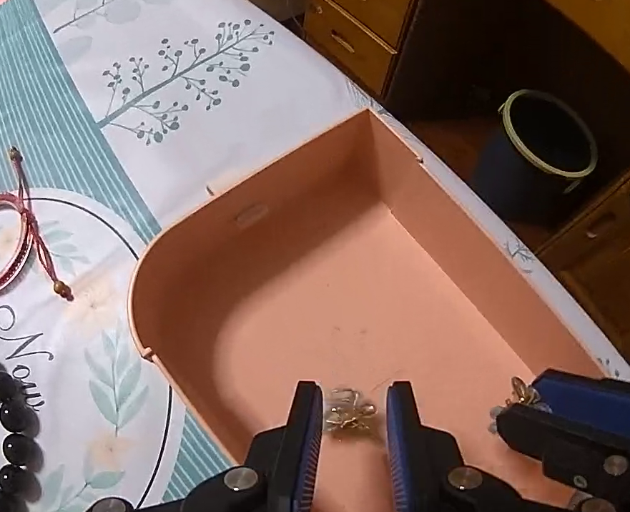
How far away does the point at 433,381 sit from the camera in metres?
0.188

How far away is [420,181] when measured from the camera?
18.5cm

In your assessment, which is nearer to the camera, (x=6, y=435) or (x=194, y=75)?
(x=6, y=435)

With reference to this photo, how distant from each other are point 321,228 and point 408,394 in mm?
114

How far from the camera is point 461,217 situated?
17.4 centimetres

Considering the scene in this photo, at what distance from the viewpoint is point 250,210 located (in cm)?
18.2

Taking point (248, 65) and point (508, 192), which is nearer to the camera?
point (248, 65)

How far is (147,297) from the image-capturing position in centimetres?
15.4

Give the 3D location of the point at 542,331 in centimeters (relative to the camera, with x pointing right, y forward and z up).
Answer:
(9.7, 16.9, -3.2)

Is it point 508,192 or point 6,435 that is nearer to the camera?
point 6,435

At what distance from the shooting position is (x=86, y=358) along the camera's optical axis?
182mm

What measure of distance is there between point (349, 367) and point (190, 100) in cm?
17.6

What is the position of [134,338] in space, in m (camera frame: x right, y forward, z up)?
(-0.061, 0.138, -0.027)

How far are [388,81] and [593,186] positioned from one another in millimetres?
543

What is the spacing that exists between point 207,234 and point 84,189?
0.098m

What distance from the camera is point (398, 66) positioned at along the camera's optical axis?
3.006 feet

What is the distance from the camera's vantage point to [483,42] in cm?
95.1

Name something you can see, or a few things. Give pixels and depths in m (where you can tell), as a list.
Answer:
- small gold clip [348,417]: 0.176 m
- dark bucket [547,153]
- salmon-pink tray [254,214]: 0.186 m
